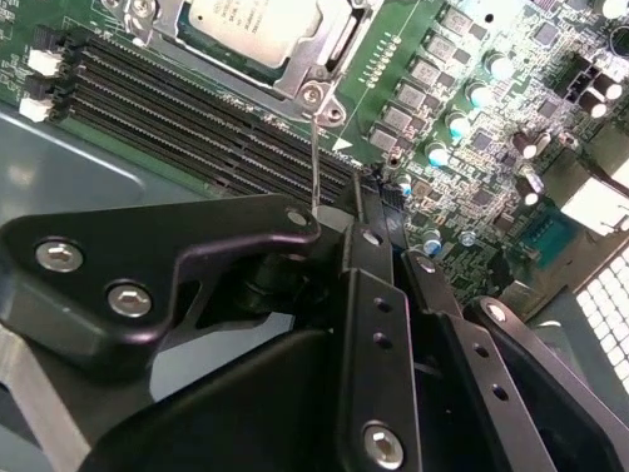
Is the cpu cover @ (346,39) more distant from the camera than 0.4 m?
A) No
B) Yes
Answer:
A
So which is further, the point at (377,373) or the point at (401,98)?
A) the point at (401,98)
B) the point at (377,373)
Answer:
A
What depth would a depth sensor at the camera report for the point at (93,346)?
A) 0.045 m
B) 0.067 m
Answer:
B
